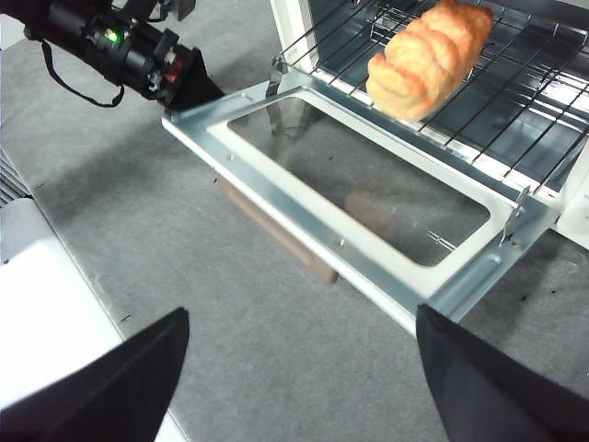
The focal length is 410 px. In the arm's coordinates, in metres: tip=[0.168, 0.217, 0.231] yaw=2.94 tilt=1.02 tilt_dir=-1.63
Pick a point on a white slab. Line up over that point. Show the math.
White slab: pixel (56, 322)
Where the gripper would land: (369, 440)
Error right in the picture ≈ -0.280 m
Error up in the picture ≈ 0.104 m
Picture right, in the arm's axes = (cos(yaw), sin(yaw)) = (cos(2.94), sin(2.94)) = (-0.980, 0.200)
Picture up, in the arm's axes = (-sin(yaw), cos(yaw)) = (-0.200, -0.980)
Move = error right × picture right + error up × picture up = -0.280 × (-0.980, 0.200) + 0.104 × (-0.200, -0.980) = (0.254, -0.158) m
Target = tip + move = (0.168, 0.217) + (0.254, -0.158) = (0.422, 0.059) m
Distance to move = √(0.254² + (-0.158)²) = 0.299 m
Lined up to begin with (within 0.02 m)? 0.299 ≥ 0.02, so no
